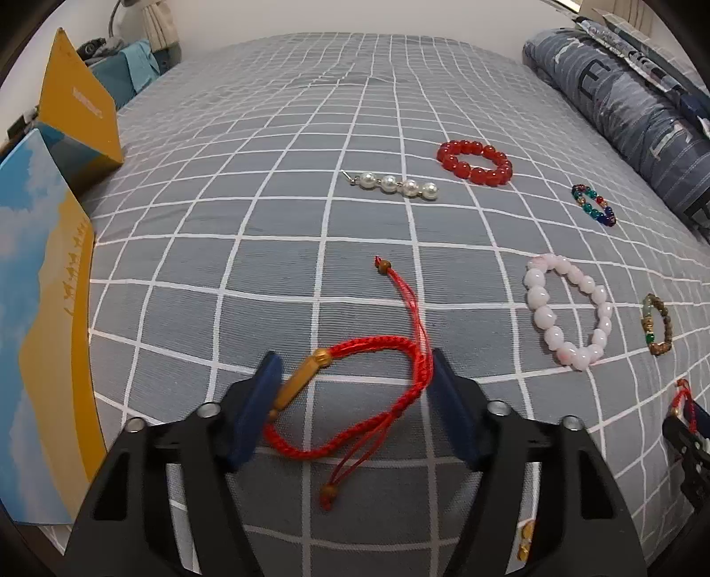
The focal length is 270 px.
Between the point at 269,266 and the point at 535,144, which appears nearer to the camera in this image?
the point at 269,266

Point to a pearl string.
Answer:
[397, 184]

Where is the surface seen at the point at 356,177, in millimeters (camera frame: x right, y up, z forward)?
(2, 79, 179)

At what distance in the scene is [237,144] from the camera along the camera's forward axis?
22.5 cm

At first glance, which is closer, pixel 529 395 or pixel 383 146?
pixel 529 395

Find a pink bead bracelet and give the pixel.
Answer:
[568, 313]

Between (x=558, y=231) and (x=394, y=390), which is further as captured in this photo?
(x=558, y=231)

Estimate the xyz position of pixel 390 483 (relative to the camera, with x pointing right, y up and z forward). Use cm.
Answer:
(1.4, -7.3, 8.5)

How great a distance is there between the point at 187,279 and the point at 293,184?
9.6 cm

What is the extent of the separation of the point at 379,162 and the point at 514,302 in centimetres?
14.5

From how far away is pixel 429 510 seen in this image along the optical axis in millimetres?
77

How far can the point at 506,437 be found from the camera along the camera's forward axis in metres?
0.059

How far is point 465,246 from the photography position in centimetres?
14.5

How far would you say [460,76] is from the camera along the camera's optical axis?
488mm

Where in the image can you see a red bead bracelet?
(475,162)

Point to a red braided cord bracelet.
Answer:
(382,369)

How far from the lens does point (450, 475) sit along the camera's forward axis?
0.085m

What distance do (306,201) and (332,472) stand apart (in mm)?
150

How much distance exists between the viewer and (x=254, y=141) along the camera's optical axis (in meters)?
0.226

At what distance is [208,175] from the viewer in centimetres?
19.0

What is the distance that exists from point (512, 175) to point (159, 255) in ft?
0.930
